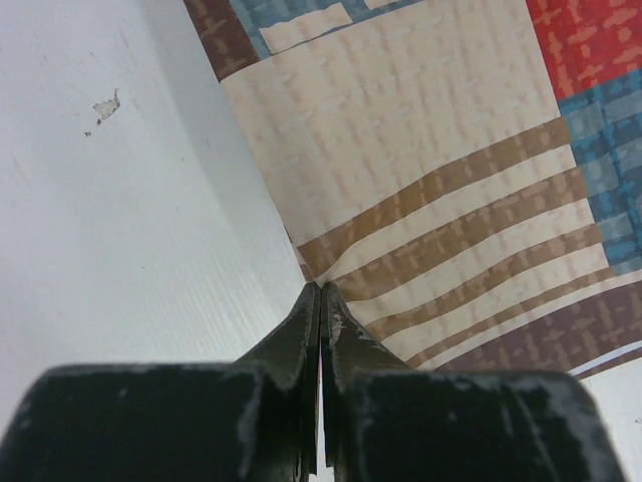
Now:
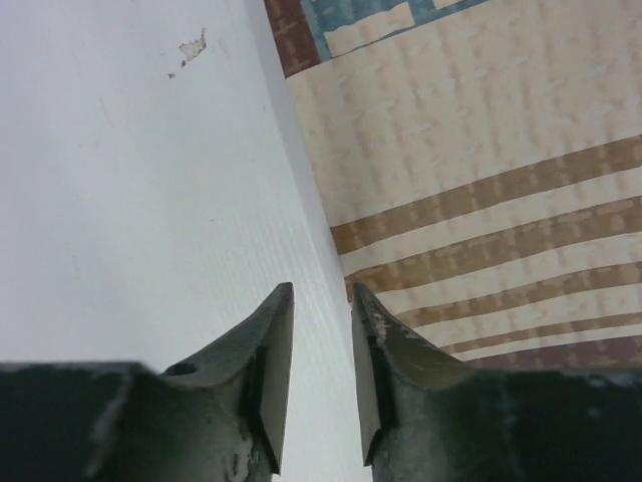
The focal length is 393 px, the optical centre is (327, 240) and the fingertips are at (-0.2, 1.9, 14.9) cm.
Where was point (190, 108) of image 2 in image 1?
[109, 163]
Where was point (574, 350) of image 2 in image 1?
[528, 331]
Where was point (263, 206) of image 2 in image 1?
[193, 248]
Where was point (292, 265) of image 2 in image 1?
[226, 302]
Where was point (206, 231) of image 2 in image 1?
[136, 279]
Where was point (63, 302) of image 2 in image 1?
out of view
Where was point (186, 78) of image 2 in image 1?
[102, 136]
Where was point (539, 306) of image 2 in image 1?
[493, 293]
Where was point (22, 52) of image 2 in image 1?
out of view
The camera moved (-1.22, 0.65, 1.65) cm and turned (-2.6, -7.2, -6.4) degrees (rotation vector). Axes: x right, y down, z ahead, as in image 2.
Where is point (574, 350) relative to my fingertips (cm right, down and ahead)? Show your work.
In image 1: (528, 331)
Lens distortion: small
Without the rotation = (528, 331) rotated by (2.6, 7.2, 6.4) degrees = (581, 344)
Shift in x = 581 - 574 = 7 px, too small to triangulate
Depth: about 16.5 cm
Right of the camera: about 10.5 cm
Down from the camera: about 4.7 cm
From the fingertips = (right, down, depth) - fingertips = (10.5, 4.7, 16.5) - (-0.2, 1.9, 14.9) = (10.7, 2.8, 1.6) cm
If I closed now, would that point be between the fingertips? no
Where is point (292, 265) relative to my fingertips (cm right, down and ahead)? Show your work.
In image 1: (226, 302)
Lens distortion: small
Without the rotation = (226, 302) rotated by (2.6, 7.2, 6.4) degrees = (273, 274)
Shift in x = 273 - 292 = -19 px
Pixels from centre = 273 - 327 = -54 px
Depth = (focal length * move right - pixels from centre * move ahead) / shift = (393 * (-1.22) - (-54) * 1.65) / (-19) = (-479.46 - (-89.1)) / (-19) = -390.36 / (-19) = 20.5 cm
Right of the camera = (x - centre x) * depth / focal length = (292 - 327) * 20.5 / 393 = -1.8 cm
Down from the camera = (y - centre y) * depth / focal length = (265 - 240) * 20.5 / 393 = 1.3 cm
From the fingertips = (right, down, depth) - fingertips = (-1.8, 1.3, 20.5) - (-0.2, 1.9, 14.9) = (-1.6, -0.6, 5.6) cm
If I closed now, would that point be between the fingertips? no
